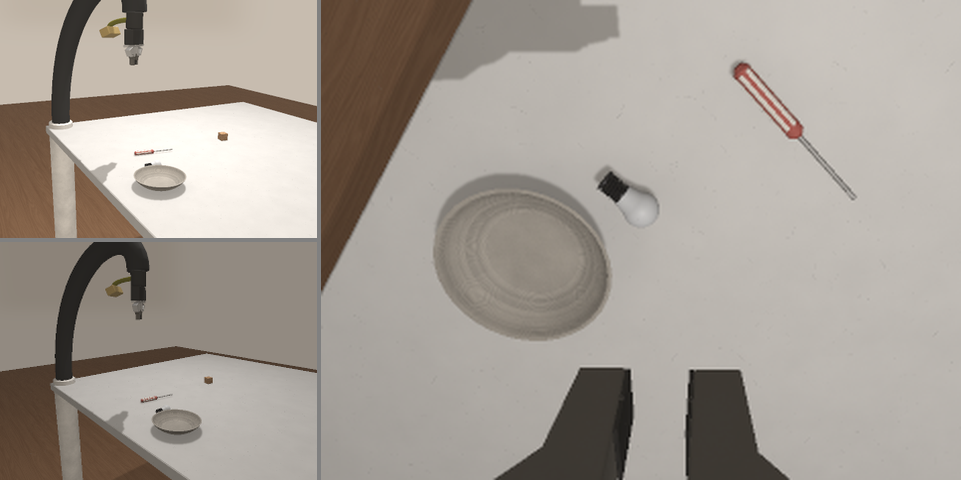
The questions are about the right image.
**For the spot at (x=949, y=439) and the bulb at (x=632, y=200), whose distance to the camera is larger?
Options: the bulb at (x=632, y=200) | the spot at (x=949, y=439)**
the spot at (x=949, y=439)

**For the spot at (x=731, y=321) and the screwdriver at (x=778, y=112), whose distance to the camera is larger?
Options: the screwdriver at (x=778, y=112) | the spot at (x=731, y=321)**
the spot at (x=731, y=321)

**For the spot at (x=326, y=82) and the spot at (x=408, y=268), whose distance to the camera is larger?
Options: the spot at (x=326, y=82) | the spot at (x=408, y=268)**
the spot at (x=326, y=82)

**For the spot at (x=791, y=151) and the spot at (x=958, y=364), whose distance to the camera is larger?
Options: the spot at (x=958, y=364) | the spot at (x=791, y=151)**
the spot at (x=958, y=364)

**i need the depth for the bowl at (x=521, y=264)
Options: 26.2 centimetres | 15.6 centimetres | 74.2 centimetres | 44.1 centimetres**
44.1 centimetres

